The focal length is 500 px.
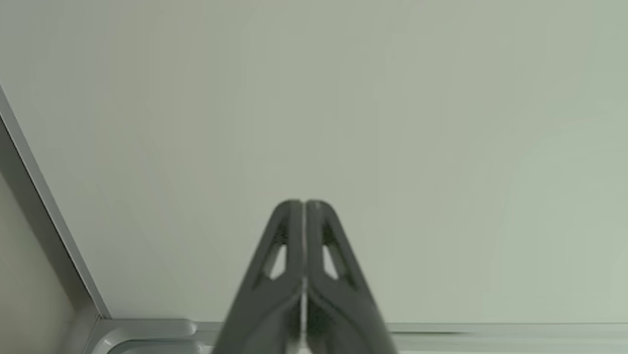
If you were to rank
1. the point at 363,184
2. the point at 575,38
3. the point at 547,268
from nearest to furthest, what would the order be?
the point at 575,38 → the point at 363,184 → the point at 547,268

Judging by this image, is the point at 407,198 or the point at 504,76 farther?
the point at 407,198

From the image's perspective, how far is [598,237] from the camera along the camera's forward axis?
71.6 cm

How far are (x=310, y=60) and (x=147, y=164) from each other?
0.275 meters

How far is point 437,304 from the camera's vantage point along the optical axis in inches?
32.70

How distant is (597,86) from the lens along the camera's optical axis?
0.573 meters

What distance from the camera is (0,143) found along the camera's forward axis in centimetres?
71.8

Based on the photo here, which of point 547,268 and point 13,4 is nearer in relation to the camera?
point 13,4

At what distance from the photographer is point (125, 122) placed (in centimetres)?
63.3

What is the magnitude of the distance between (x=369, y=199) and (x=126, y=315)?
517 millimetres

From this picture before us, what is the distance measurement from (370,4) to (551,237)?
0.437 metres

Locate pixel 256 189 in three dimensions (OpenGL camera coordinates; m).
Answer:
(-0.079, -0.016, -0.694)

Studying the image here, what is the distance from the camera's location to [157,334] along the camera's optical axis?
893 millimetres

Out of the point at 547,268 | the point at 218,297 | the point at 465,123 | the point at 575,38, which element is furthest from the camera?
the point at 218,297

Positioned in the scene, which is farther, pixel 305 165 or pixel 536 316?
pixel 536 316

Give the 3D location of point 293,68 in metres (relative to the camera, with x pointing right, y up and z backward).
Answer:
(-0.022, 0.128, -0.579)

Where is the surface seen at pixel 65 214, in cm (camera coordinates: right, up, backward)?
(-38.1, -5.7, -73.7)

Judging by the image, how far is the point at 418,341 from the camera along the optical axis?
2.913 ft

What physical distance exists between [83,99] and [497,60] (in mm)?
502

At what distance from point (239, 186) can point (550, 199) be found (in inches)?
16.77

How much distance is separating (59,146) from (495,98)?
57.0 centimetres

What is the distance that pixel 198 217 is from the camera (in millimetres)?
730

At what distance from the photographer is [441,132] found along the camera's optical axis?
2.047 ft
